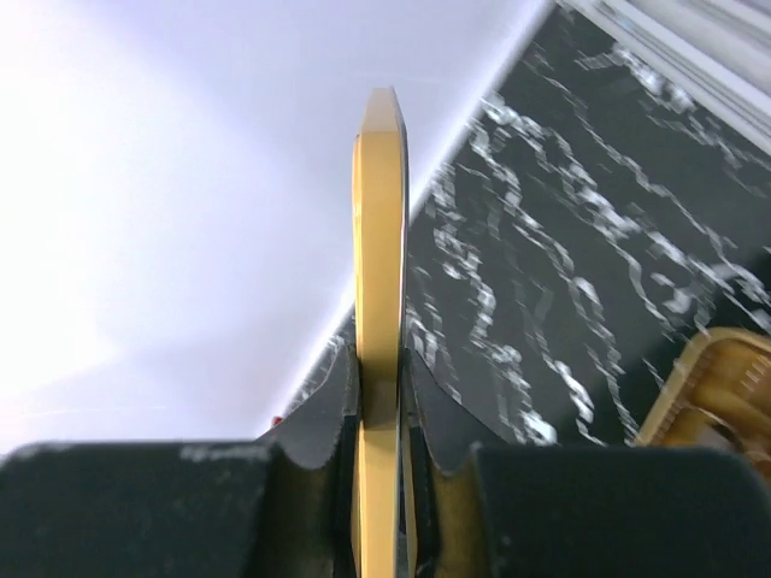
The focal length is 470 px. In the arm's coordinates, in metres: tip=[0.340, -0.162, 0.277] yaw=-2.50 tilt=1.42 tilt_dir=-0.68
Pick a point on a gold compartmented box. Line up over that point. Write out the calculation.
Gold compartmented box: pixel (713, 403)
Spot straight below the gripper: (730, 410)
Offset right in the picture ≈ -0.006 m
Offset up in the picture ≈ 0.005 m
Picture right, in the arm's axes = (cos(yaw), sin(yaw)) = (cos(-2.50), sin(-2.50)) = (-0.801, -0.598)
Picture up, in the arm's axes = (-sin(yaw), cos(yaw)) = (0.598, -0.801)
Move = offset right × picture right + offset up × picture up = -0.006 × (-0.801, -0.598) + 0.005 × (0.598, -0.801) = (0.008, 0.000) m
Goal = tip + move = (0.340, -0.162) + (0.008, 0.000) = (0.348, -0.162) m
Length of the move = √(0.008² + 0.000²) = 0.008 m
Already lined up (within 0.02 m)? 0.008 < 0.02, so yes
